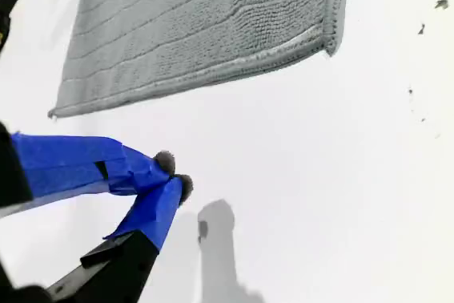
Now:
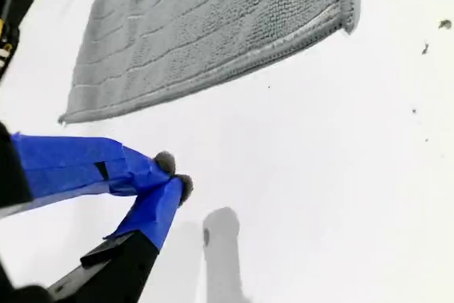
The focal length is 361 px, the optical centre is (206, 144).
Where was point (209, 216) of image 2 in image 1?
[204, 208]
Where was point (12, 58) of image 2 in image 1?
[3, 47]
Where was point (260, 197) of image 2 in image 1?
[255, 191]
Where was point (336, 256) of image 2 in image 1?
[329, 249]
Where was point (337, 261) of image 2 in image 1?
[330, 253]
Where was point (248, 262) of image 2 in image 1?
[244, 254]
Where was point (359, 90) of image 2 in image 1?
[352, 85]
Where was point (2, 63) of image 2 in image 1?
out of view
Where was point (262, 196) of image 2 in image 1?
[257, 190]
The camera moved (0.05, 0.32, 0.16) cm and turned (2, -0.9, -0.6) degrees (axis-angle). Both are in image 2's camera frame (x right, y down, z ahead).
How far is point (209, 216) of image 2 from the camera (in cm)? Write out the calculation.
In image 1: (204, 208)
Lens distortion: small
With the camera's turn undone = (204, 208) rotated by (-2, 0.9, 0.6) degrees = (209, 221)
Disparity in y = 221 - 216 = 5 px, too small to triangulate
Estimated depth: about 16.1 cm
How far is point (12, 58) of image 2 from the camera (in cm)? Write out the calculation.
In image 1: (3, 47)
Lens distortion: small
With the camera's turn undone = (3, 47) rotated by (-2, 0.9, 0.6) degrees = (13, 59)
Disparity in x = 13 - 12 = 1 px, too small to triangulate
Estimated depth: about 54.8 cm
